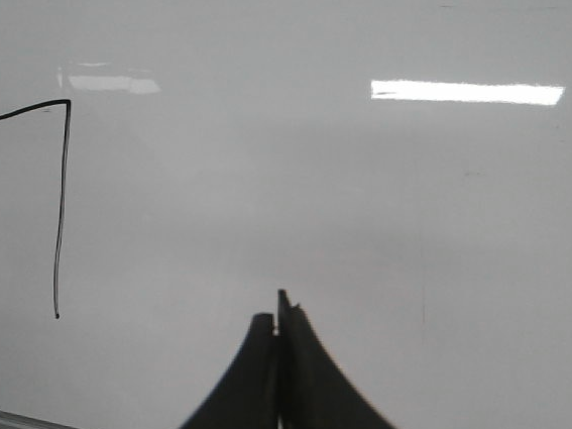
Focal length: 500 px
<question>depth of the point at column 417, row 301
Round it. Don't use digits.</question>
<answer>Thirty-three centimetres</answer>
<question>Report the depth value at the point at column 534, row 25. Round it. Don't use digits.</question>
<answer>Thirty centimetres</answer>
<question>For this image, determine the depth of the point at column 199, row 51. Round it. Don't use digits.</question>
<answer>Thirty-five centimetres</answer>
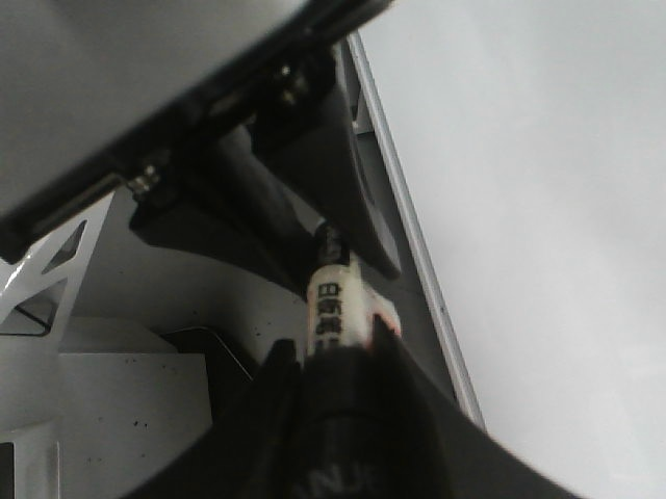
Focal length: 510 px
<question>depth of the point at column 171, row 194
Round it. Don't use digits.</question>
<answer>Thirteen centimetres</answer>
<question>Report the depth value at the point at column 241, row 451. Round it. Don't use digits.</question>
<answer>Seven centimetres</answer>
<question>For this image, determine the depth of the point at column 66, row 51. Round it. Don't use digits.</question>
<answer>Six centimetres</answer>
